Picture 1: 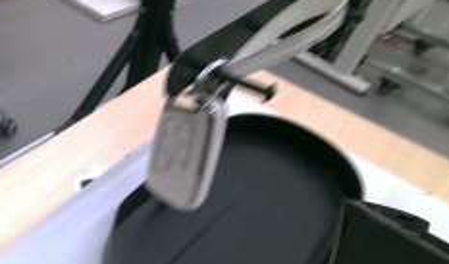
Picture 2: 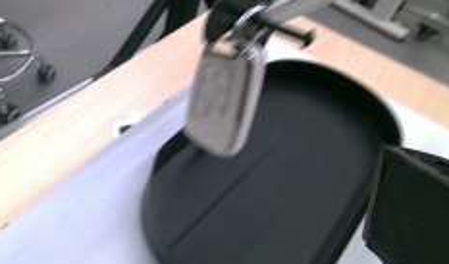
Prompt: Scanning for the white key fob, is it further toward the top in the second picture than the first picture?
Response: yes

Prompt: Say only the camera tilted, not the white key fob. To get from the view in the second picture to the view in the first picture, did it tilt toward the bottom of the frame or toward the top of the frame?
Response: toward the top of the frame

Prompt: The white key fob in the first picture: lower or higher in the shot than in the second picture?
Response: lower

